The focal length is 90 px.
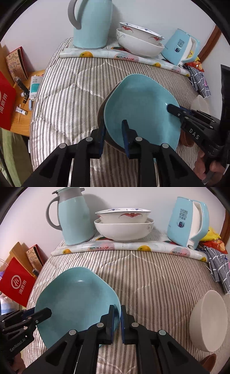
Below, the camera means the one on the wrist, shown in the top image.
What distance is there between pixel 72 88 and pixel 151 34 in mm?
269

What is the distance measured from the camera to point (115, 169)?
0.402 ft

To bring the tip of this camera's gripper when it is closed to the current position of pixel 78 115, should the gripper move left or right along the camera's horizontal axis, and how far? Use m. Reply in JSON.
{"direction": "left", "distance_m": 0.066}

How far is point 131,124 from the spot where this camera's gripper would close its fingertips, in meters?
0.031

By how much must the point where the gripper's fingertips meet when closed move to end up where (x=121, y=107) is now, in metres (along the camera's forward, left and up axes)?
(0.015, -0.013, 0.023)

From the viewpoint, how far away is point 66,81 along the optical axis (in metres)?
0.186

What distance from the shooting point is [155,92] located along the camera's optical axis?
170 millimetres

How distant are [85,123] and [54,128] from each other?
0.206 feet

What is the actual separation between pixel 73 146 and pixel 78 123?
0.086 m

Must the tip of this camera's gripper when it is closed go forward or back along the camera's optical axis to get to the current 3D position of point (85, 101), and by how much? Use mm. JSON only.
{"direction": "forward", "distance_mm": 44}

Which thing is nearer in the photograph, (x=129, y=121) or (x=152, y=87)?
(x=129, y=121)

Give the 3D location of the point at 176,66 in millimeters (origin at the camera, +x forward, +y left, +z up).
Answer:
(305, -282, 149)

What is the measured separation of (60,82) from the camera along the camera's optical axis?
0.591ft

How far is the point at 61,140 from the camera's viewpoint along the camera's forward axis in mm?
127

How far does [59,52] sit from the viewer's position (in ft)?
0.750

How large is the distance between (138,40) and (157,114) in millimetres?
209

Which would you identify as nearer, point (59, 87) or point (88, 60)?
point (59, 87)

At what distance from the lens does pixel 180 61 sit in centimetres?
31.3

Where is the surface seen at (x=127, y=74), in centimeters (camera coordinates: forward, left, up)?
(23.6, -3.9, 7.0)

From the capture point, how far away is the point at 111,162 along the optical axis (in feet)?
0.419

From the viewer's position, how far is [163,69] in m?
0.308

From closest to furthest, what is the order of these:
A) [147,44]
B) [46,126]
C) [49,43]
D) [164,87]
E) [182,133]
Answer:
[46,126]
[182,133]
[147,44]
[164,87]
[49,43]

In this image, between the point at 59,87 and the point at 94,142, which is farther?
the point at 59,87

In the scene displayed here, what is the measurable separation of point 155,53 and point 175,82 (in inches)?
5.70

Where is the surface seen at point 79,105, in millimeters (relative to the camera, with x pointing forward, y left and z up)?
(166, 68, -12)

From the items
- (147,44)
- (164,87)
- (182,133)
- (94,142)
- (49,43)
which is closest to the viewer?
(94,142)

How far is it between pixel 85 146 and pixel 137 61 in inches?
10.98
